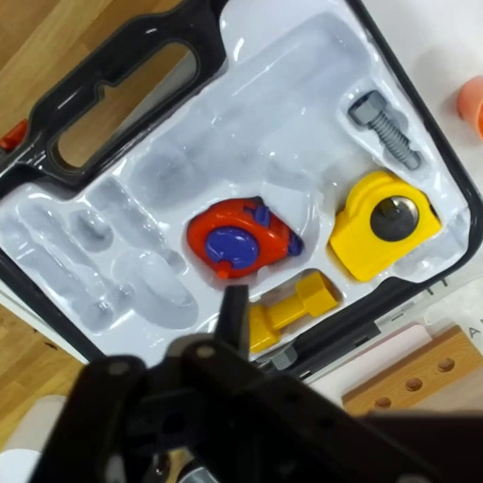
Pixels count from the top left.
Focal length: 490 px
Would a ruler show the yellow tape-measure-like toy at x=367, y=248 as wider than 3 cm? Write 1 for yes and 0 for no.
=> 1
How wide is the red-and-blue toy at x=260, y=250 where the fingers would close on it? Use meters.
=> The estimated width of the red-and-blue toy at x=260, y=250 is 0.06 m.
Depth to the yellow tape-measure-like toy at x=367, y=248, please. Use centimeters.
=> The distance between the lens and the yellow tape-measure-like toy at x=367, y=248 is 30 cm.
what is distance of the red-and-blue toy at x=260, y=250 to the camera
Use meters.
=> The red-and-blue toy at x=260, y=250 is at a depth of 0.31 m.
